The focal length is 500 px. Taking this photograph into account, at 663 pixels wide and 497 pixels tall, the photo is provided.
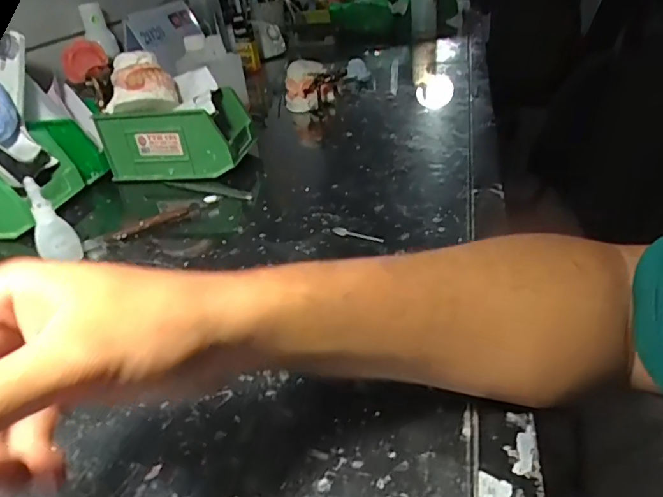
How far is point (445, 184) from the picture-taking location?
537mm

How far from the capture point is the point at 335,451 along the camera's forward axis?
0.914 ft

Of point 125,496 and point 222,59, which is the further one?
point 222,59

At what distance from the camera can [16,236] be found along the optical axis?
542 millimetres

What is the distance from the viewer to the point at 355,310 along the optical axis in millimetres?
234

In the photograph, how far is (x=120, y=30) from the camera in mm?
898

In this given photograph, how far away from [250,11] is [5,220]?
1122mm

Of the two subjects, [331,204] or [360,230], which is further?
[331,204]

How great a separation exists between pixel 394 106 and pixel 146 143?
1.273ft

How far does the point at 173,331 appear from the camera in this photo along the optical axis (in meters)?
0.19

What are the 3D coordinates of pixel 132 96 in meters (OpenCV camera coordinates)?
(-0.233, -0.179, 0.591)

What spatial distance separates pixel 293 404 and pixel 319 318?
10.2 centimetres

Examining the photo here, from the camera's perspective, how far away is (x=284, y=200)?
1.804ft

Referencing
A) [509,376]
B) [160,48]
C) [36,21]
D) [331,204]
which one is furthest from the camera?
[160,48]

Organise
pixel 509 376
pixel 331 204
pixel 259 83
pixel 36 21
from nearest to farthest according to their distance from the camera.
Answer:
pixel 509 376
pixel 331 204
pixel 36 21
pixel 259 83

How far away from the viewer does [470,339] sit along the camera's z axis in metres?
0.26

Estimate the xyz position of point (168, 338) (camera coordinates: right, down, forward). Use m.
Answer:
(-0.061, 0.034, 0.189)

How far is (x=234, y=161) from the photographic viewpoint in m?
0.62

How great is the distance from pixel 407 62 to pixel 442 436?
135.7 centimetres

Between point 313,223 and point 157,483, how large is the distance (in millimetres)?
285

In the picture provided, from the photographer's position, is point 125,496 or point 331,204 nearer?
point 125,496

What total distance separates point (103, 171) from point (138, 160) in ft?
0.15

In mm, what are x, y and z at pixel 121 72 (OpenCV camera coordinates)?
(-253, -212, 605)
